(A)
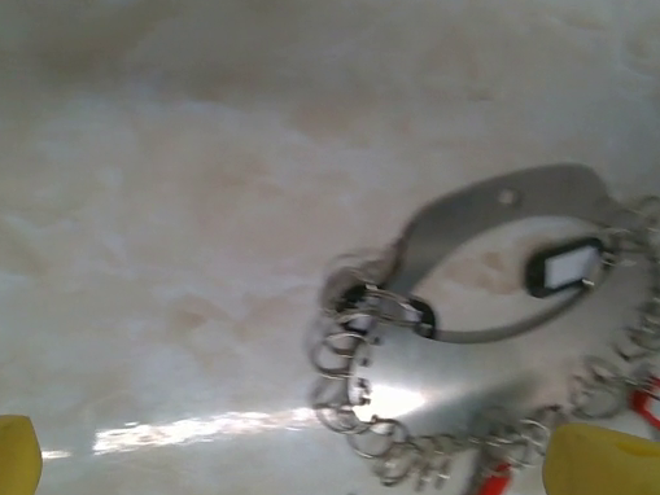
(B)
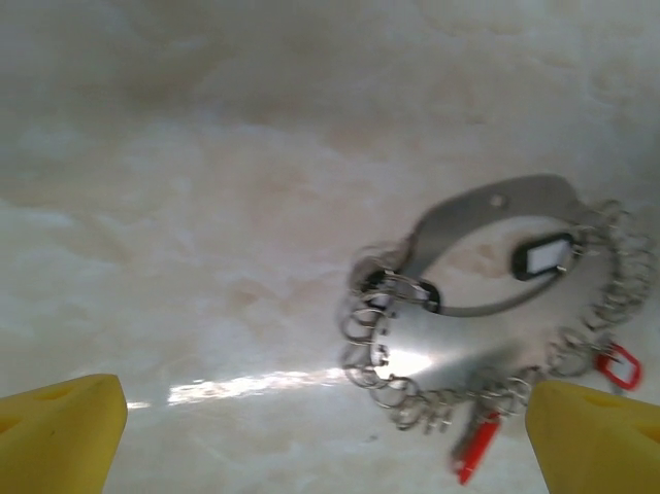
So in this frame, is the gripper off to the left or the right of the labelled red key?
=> Left.
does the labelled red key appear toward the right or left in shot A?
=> Right.
